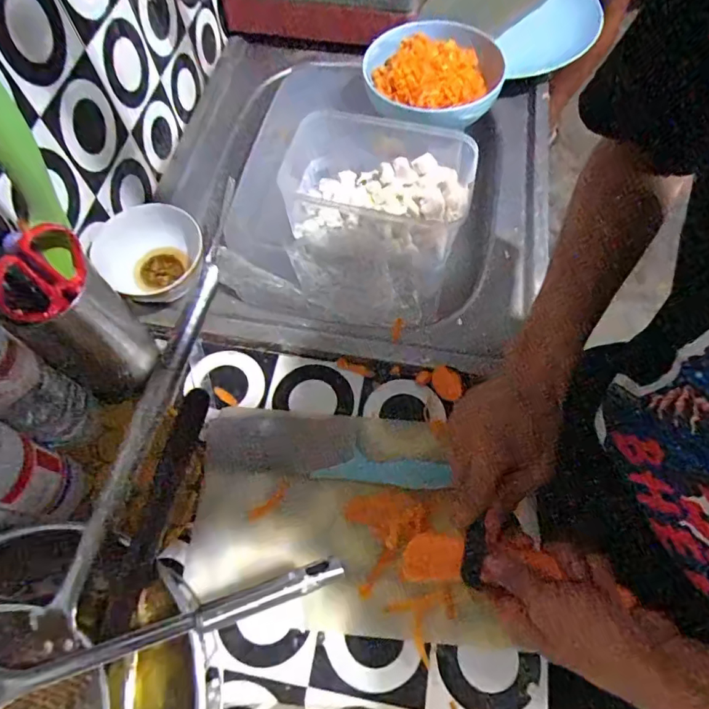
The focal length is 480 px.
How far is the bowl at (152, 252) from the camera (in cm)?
52.2
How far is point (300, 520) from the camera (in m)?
0.445
